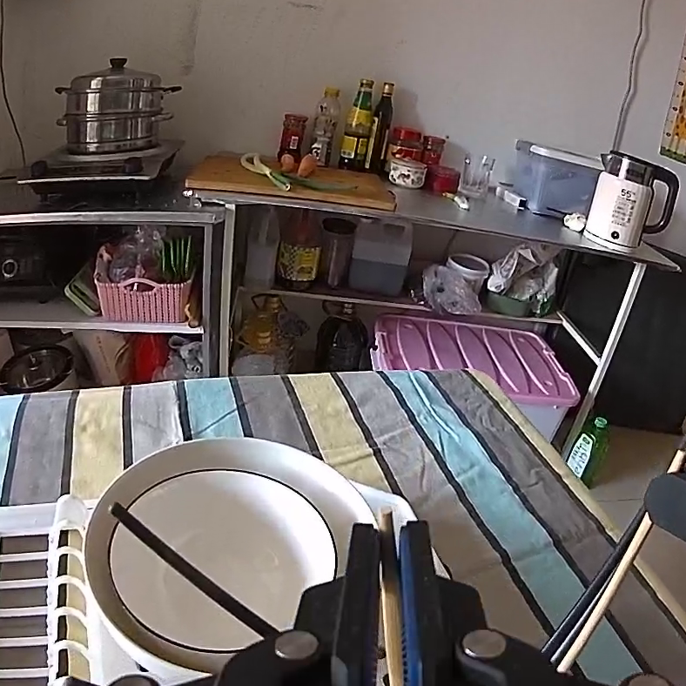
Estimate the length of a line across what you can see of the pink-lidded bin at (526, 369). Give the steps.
Physical size ≈ 60.3 cm
Opposite edges: (378, 318), (577, 401)
Size in pixels = √((577 − 378)² + (401 − 318)²) = 216 px
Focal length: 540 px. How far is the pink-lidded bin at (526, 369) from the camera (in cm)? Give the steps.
Depth = focal length × physical size / size in pixels = 540 × 60.3 / 216 = 150.8 cm
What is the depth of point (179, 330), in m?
1.123
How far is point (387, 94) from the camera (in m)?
1.277
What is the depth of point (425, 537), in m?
0.112
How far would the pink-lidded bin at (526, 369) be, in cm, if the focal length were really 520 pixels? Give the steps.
Depth = focal length × physical size / size in pixels = 520 × 60.3 / 216 = 145.2 cm
